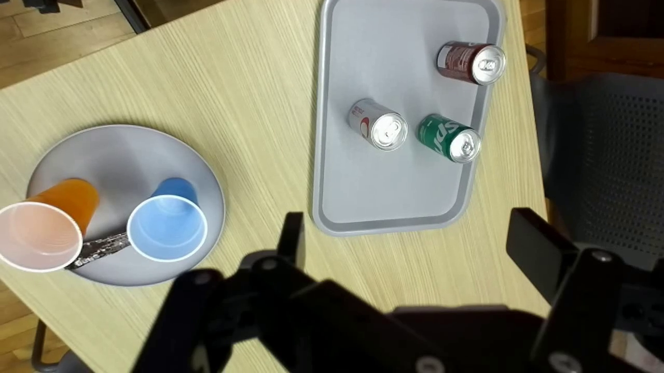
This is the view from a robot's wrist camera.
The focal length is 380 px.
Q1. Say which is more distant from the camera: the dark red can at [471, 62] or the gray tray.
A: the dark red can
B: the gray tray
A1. B

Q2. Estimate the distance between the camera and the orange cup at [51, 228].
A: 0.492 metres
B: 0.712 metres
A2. A

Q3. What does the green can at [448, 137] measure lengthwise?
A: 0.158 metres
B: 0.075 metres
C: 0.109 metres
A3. C

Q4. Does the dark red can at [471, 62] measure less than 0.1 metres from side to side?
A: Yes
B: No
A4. A

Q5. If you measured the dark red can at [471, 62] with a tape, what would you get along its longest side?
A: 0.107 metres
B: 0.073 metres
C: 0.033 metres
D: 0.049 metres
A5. A

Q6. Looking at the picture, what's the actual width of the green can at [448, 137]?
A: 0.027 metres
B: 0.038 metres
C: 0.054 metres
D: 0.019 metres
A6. C

